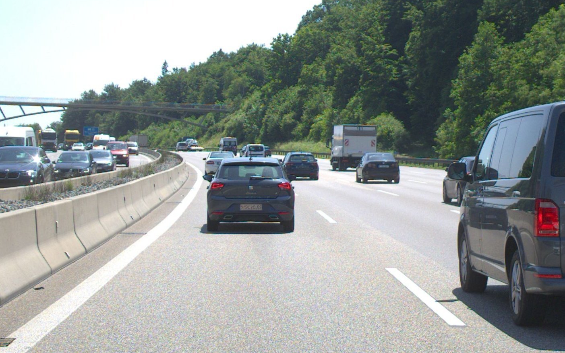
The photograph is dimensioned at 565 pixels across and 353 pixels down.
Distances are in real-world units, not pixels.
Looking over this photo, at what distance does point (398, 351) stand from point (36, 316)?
3.86 metres

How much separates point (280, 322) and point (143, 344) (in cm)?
186

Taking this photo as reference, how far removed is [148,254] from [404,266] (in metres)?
4.13

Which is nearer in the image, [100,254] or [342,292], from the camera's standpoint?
[342,292]

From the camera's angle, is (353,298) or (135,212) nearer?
(353,298)

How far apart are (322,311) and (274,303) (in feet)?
2.80

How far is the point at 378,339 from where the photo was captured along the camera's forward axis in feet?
37.8

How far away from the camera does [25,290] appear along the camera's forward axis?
1434 centimetres

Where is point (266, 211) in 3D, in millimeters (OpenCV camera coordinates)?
(-289, 626, 24766)

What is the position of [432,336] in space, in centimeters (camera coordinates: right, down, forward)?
(127, 135, 1169)

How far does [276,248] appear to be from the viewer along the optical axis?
22253mm

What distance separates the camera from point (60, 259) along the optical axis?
56.2 feet

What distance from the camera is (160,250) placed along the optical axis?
21796mm

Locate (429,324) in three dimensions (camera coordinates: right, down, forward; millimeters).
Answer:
(1323, 1326, 12450)

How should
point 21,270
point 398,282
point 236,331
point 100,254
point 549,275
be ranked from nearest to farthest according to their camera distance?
point 549,275 → point 236,331 → point 21,270 → point 398,282 → point 100,254

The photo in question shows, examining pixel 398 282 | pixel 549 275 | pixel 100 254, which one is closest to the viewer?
pixel 549 275

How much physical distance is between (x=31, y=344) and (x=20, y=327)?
1.09m

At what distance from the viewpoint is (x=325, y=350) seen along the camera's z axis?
35.6ft

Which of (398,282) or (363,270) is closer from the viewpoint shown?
(398,282)

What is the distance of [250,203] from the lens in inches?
974

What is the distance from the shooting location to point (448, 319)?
12833mm

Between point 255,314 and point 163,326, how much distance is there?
4.10 feet

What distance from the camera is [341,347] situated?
36.2ft
